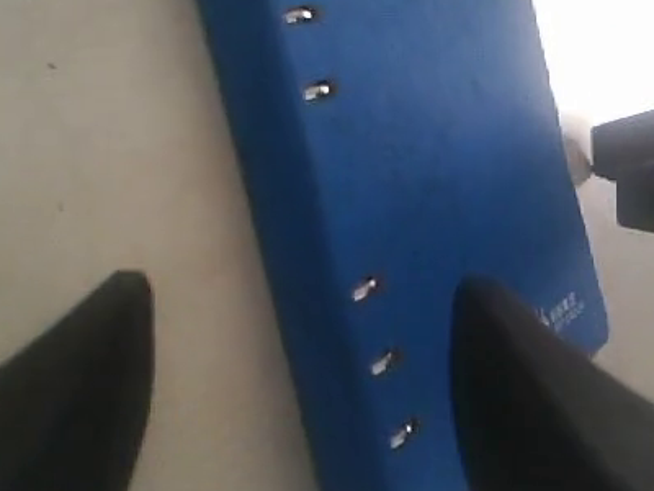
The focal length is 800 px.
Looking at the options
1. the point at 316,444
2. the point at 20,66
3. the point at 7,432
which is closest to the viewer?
the point at 7,432

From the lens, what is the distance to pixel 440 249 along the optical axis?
0.711 ft

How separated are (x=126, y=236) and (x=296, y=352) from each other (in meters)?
0.05

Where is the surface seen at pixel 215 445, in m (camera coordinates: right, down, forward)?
(-0.026, 0.045, 0.191)

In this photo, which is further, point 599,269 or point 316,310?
point 599,269

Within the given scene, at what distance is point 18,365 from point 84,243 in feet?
0.28

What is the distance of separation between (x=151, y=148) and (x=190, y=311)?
3.9 centimetres

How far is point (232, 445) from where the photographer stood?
0.20 m

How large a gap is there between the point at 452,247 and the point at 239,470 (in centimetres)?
7.9

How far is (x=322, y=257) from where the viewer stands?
0.621ft

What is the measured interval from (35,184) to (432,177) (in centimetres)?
10.2

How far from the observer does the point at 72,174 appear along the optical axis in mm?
171

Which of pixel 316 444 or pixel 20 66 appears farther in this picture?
pixel 316 444

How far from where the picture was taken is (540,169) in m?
0.26

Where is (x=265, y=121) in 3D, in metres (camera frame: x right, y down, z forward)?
(-0.015, -0.029, 0.189)

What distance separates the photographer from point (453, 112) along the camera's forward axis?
22.6 centimetres

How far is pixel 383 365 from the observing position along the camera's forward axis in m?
0.20

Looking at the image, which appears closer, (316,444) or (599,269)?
(316,444)

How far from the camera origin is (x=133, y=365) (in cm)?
10.8

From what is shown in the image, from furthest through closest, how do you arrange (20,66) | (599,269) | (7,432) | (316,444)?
(599,269), (316,444), (20,66), (7,432)

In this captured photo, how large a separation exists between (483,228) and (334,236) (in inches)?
2.37

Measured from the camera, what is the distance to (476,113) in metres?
0.23

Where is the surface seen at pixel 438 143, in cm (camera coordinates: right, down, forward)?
(3.1, -2.8, 22.0)
